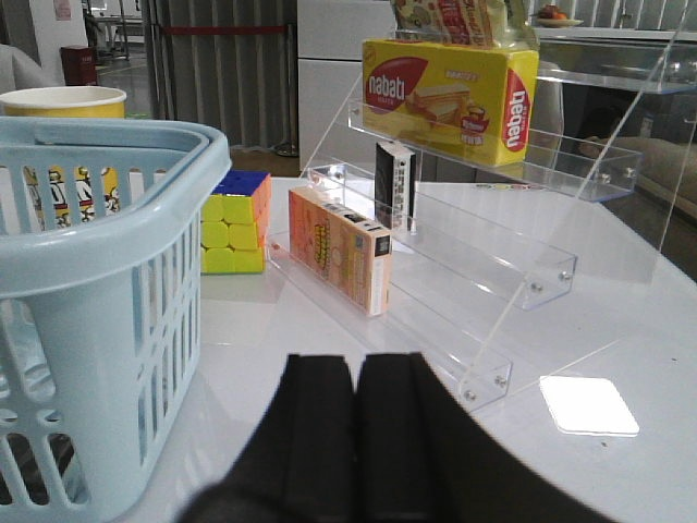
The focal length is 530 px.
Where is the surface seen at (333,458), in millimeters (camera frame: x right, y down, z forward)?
(-2, 31, 79)

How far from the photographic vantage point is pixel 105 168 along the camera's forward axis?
0.388 m

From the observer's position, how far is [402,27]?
564 mm

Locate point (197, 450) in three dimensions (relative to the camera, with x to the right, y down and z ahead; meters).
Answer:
(-0.096, 0.131, 0.351)

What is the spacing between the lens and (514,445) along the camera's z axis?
0.359m

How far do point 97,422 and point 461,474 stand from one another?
0.759 feet

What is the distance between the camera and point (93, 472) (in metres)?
0.268

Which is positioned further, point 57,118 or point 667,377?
point 667,377

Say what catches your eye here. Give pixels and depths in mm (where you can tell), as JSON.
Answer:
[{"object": "nabati box", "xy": [452, 82], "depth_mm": 467}, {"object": "basket", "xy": [98, 272], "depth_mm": 204}, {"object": "clear shelf", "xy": [490, 251]}, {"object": "cube puzzle", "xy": [234, 223], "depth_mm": 550}, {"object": "orange carton", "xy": [340, 248], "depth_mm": 507}]

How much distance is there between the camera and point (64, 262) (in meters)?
0.195

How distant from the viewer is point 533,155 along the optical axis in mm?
458

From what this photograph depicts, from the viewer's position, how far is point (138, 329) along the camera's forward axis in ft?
0.879

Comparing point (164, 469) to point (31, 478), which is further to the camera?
point (164, 469)

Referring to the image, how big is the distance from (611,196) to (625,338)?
164 millimetres

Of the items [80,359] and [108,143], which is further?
[108,143]

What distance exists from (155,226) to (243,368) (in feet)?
0.755

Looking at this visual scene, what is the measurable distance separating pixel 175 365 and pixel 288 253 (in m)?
0.287

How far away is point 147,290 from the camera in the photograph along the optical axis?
27.2 cm
